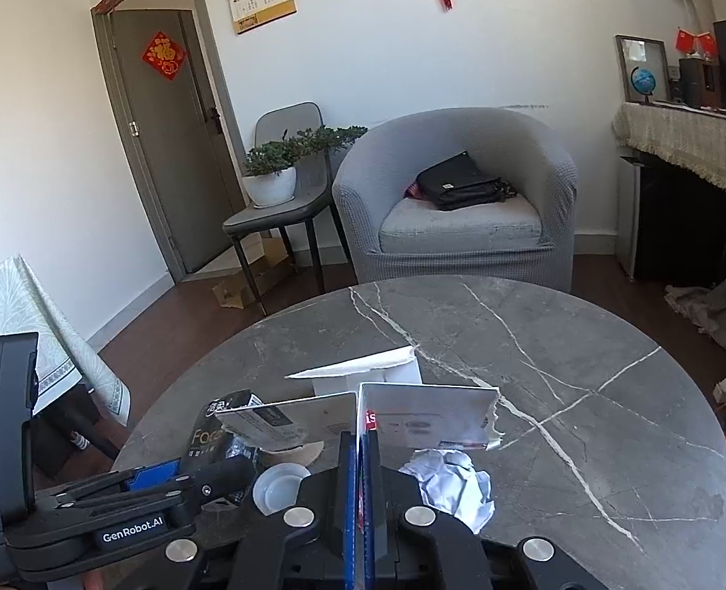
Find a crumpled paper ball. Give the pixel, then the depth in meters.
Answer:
(452, 482), 0.119 meters

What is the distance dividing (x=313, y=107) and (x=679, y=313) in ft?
5.494

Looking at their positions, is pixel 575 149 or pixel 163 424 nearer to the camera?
pixel 163 424

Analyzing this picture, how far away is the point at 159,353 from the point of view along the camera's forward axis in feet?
5.020

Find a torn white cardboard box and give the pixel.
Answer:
(421, 411)

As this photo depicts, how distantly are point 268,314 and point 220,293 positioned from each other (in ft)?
1.247

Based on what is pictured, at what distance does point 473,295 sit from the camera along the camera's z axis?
0.385 m

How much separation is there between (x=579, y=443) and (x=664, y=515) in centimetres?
7.7

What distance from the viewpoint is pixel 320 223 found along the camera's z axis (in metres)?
1.857

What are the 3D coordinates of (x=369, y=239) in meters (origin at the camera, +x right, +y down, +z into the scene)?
(0.020, -0.165, 1.118)

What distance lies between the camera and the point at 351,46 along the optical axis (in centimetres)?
138.4

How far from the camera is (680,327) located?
954mm

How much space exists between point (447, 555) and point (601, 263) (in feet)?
5.573

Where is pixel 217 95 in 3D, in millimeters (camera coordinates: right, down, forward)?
(-719, -1031, 1638)

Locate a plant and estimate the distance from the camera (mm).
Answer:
(271,185), 1431 mm

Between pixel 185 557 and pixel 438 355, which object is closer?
pixel 185 557

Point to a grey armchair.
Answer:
[452,221]

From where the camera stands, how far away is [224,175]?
2.697m

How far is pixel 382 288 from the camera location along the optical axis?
0.436m

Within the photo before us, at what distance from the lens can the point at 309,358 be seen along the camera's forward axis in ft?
1.128

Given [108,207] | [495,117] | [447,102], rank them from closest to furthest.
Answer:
1. [495,117]
2. [447,102]
3. [108,207]
